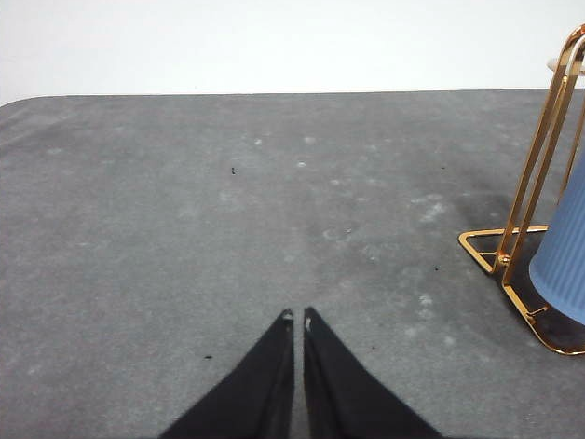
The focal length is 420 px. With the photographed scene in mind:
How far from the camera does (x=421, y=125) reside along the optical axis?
1.899 feet

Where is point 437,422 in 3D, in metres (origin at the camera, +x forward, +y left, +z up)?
(0.221, -0.076, -0.106)

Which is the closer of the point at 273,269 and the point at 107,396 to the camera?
the point at 107,396

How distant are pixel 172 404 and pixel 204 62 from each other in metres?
0.560

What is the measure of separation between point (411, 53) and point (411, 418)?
27.63 inches

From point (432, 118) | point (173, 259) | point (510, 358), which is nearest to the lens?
point (510, 358)

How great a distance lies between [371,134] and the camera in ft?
1.808

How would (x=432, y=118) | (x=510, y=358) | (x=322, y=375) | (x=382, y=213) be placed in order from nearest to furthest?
1. (x=322, y=375)
2. (x=510, y=358)
3. (x=382, y=213)
4. (x=432, y=118)

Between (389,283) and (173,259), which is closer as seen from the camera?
(389,283)

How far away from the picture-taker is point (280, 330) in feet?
0.350

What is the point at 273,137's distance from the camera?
1.771 ft

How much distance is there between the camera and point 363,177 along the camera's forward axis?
44.9 cm

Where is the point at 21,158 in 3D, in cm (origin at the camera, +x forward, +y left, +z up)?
(48.0, 30.2, 6.8)

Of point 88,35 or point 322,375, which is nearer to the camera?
point 322,375

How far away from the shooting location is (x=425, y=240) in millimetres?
357

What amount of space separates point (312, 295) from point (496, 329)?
0.122m

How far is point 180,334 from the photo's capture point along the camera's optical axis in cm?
27.0

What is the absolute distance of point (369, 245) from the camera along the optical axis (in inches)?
13.72

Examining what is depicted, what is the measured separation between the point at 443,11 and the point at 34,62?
624 mm

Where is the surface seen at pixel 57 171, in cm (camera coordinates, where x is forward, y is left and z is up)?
(45.4, 24.9, 5.0)

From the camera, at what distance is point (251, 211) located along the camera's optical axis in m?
0.392

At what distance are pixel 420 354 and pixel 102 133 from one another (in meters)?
0.470

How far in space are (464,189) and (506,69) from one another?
399 millimetres
